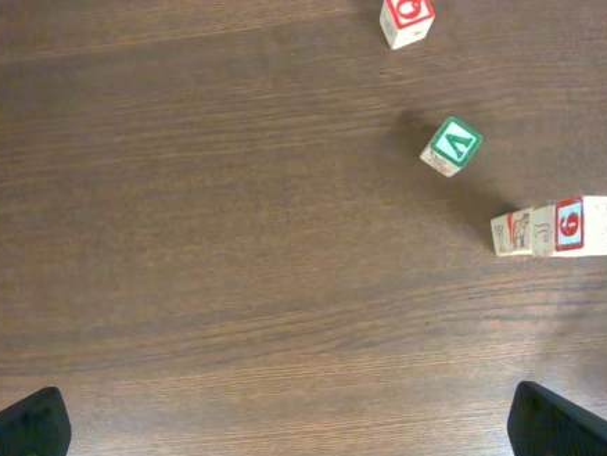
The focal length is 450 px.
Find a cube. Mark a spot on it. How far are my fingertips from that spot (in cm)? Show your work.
Where the fingertips would meet: pixel (288, 409), depth ≈ 9.5 cm
Cube: pixel (403, 27), depth ≈ 34.1 cm
Forward = object depth - fingertip depth = 34.1 - 9.5 = 24.6 cm
Right of the fingertips ≈ 8.6 cm
Down from the fingertips ≈ -20.4 cm
Distance = √(forward² + right² + down²) = √(24.6² + 8.6² + (-20.4)²) = 33.1 cm
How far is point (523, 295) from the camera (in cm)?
35.3
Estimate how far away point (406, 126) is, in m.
0.366
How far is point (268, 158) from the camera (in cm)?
37.1
